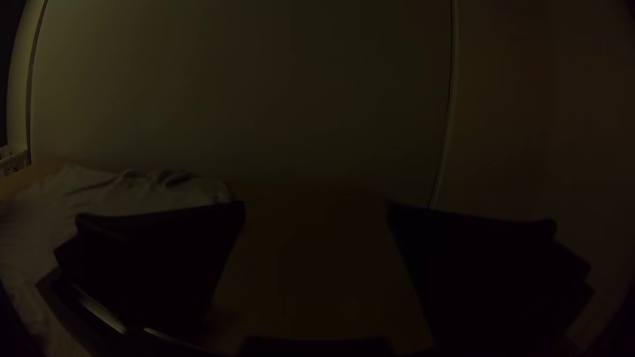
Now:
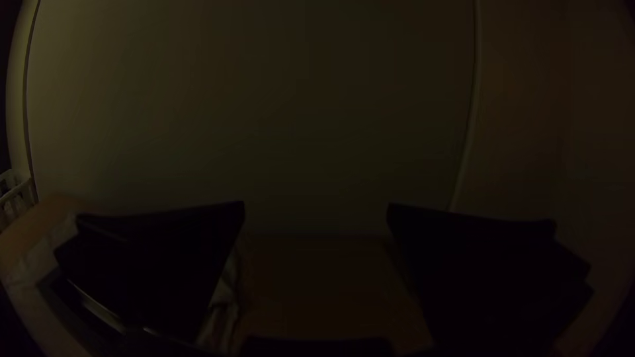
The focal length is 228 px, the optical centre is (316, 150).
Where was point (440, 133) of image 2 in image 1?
[424, 93]
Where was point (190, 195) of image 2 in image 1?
[189, 144]
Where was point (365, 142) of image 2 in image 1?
[355, 95]
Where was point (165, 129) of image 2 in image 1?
[174, 80]
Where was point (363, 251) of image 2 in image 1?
[357, 196]
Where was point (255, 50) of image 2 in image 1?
[261, 14]
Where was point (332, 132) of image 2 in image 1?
[325, 84]
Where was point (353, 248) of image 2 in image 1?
[347, 193]
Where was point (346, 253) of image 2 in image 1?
[340, 196]
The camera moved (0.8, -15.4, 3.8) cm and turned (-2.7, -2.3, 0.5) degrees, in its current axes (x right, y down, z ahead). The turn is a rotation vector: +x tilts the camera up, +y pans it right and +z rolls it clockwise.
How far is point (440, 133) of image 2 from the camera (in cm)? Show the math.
Same point in image 1: (424, 93)
Lens distortion: too large to triangulate
Depth by eye ≈ 55.3 cm
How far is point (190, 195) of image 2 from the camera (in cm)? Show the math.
Same point in image 1: (189, 144)
Lens distortion: too large to triangulate
Depth by eye ≈ 50.8 cm
